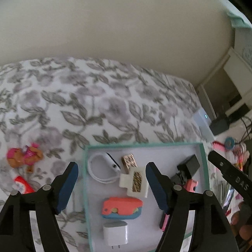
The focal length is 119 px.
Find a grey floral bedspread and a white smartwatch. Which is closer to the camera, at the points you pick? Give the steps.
Grey floral bedspread: pixel (92, 101), depth ≈ 25.8 cm
White smartwatch: pixel (104, 170), depth ≈ 21.3 cm
Depths: 21.3 < 25.8
Closer to the camera: white smartwatch
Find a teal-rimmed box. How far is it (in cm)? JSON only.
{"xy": [85, 185], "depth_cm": 17.3}
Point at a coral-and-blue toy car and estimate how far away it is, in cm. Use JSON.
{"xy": [122, 208], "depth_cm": 17.2}
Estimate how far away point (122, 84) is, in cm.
30.7
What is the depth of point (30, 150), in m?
0.183
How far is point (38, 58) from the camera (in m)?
0.312
